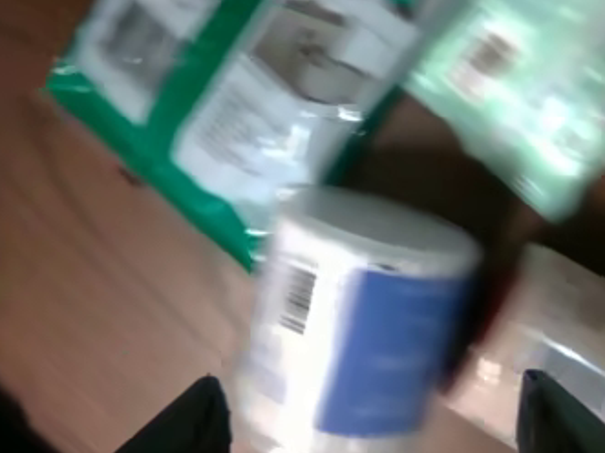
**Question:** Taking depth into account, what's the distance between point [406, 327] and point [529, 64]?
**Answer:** 4.0 inches.

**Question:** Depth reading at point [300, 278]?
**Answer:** 7.4 inches.

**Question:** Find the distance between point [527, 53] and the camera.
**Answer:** 7.8 inches.

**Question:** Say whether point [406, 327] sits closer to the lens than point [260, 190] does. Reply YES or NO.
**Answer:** YES.

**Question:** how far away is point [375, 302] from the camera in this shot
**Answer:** 7.2 inches.

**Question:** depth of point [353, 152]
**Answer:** 9.6 inches.

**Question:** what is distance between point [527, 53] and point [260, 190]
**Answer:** 4.6 inches.

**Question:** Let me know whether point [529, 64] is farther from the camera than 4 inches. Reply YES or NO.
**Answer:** YES.

